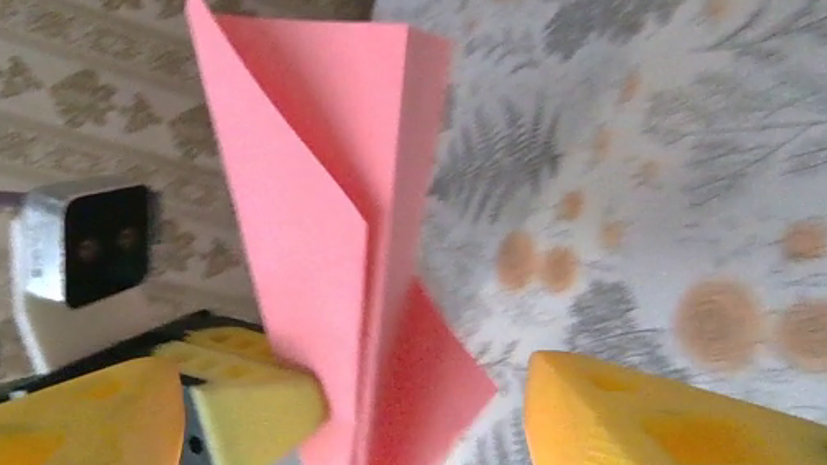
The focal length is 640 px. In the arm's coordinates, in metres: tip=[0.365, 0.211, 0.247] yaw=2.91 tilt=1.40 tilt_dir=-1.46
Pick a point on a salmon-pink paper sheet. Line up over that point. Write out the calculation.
Salmon-pink paper sheet: at (325, 107)
Going straight down, the gripper lands: right of the picture
Offset right in the picture ≈ -0.041 m
Offset up in the picture ≈ 0.102 m
Picture right, in the arm's axes = (cos(yaw), sin(yaw)) = (cos(2.91), sin(2.91)) = (-0.973, 0.230)
Picture up, in the arm's axes = (-sin(yaw), cos(yaw)) = (-0.230, -0.973)
Move = offset right × picture right + offset up × picture up = -0.041 × (-0.973, 0.230) + 0.102 × (-0.230, -0.973) = (0.016, -0.109) m
New position = tip + move = (0.365, 0.211) + (0.016, -0.109) = (0.381, 0.102) m
Length of the move = √(0.016² + (-0.109)²) = 0.110 m
Lined up already (within 0.02 m)? 0.110 ≥ 0.02, so no
